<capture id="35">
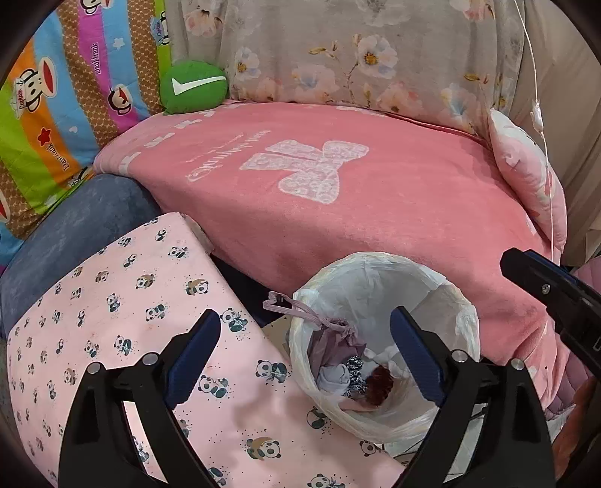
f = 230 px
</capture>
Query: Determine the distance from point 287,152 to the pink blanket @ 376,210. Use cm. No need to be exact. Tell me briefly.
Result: Looks like 25 cm.
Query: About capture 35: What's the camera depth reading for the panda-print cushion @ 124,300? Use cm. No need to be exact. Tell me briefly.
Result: Close to 27 cm.
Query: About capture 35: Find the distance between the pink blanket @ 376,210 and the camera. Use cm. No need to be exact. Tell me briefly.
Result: 35 cm or so.
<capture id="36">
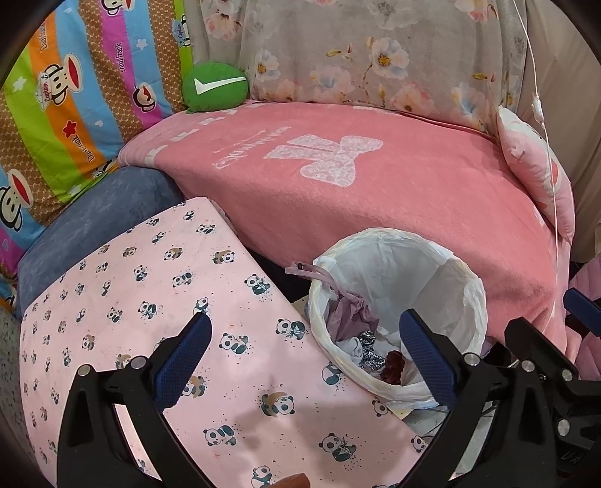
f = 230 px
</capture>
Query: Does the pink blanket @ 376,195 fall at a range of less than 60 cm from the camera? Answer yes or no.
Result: yes
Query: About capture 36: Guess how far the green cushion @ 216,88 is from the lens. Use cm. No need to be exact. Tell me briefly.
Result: I'd estimate 88 cm.
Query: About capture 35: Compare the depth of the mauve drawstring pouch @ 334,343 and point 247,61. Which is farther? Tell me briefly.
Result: Point 247,61, it's more distant.
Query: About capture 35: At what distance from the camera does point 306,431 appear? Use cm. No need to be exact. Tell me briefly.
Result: I'd estimate 18 cm.
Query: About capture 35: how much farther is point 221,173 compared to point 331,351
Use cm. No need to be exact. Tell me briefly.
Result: by 9 cm
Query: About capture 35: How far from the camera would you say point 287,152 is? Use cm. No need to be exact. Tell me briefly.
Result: The depth is 48 cm.
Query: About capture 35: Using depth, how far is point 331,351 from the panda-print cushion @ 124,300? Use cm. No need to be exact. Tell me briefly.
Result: It comes to 33 cm.
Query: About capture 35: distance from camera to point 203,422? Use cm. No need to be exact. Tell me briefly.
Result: Roughly 17 cm from the viewpoint.
